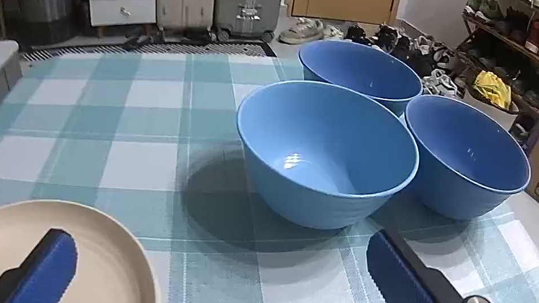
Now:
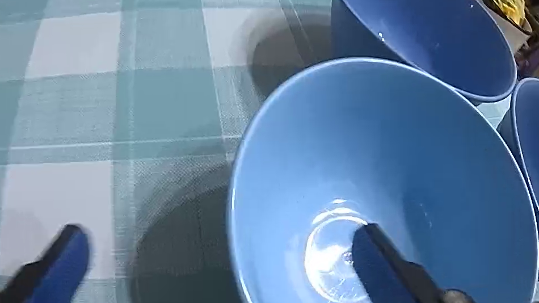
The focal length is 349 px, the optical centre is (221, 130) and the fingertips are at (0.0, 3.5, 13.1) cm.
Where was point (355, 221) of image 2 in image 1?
[308, 165]
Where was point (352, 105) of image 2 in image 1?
[304, 107]
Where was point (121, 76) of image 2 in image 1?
[184, 110]
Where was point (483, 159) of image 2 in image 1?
[384, 130]
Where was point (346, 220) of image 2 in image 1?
[303, 165]
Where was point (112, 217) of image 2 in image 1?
[175, 166]
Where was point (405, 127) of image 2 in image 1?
[339, 119]
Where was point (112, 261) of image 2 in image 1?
[173, 185]
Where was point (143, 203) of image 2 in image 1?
[194, 161]
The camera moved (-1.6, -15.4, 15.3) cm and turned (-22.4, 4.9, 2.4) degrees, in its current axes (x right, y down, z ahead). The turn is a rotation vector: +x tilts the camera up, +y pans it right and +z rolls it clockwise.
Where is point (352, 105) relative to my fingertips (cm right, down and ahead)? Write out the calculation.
Same point in image 1: (304, 107)
Lens distortion: small
Corrected for the turn = (304, 107) rotated by (22.4, -4.9, -2.4) degrees = (276, -43)
Parallax in y = -43 − 105 = -148 px
Pixels from centre = -43 − 130 = -173 px
Depth = (focal length × move down − pixels from centre × move ahead) / parallax = (349 × (-15.4) − (-173) × 15.3) / (-148) = (-5374.6 − (-2646.9)) / (-148) = -2727.7 / (-148) = 18.4 cm
Right of the camera ≈ 7.2 cm
Down from the camera ≈ -1.4 cm
From the fingertips = (right, down, depth) − fingertips = (7.2, -1.4, 18.4) − (0.0, 3.5, 13.1) = (7.2, -4.9, 5.3) cm
Between the fingers? no
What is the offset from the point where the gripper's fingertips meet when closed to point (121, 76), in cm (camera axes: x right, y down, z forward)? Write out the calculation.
Same point in image 1: (184, 110)
Lens distortion: small
Corrected for the turn = (184, 110) rotated by (22.4, -4.9, -2.4) degrees = (143, -37)
Parallax in y = -37 − 76 = -113 px
Pixels from centre = -37 − 130 = -167 px
Depth = (focal length × move down − pixels from centre × move ahead) / parallax = (349 × (-15.4) − (-167) × 15.3) / (-113) = (-5374.6 − (-2555.1)) / (-113) = -2819.5 / (-113) = 25.0 cm
Right of the camera ≈ -7.5 cm
Down from the camera ≈ -4.0 cm
From the fingertips = (right, down, depth) − fingertips = (-7.5, -4.0, 25.0) − (0.0, 3.5, 13.1) = (-7.5, -7.5, 11.9) cm
Between the fingers? no
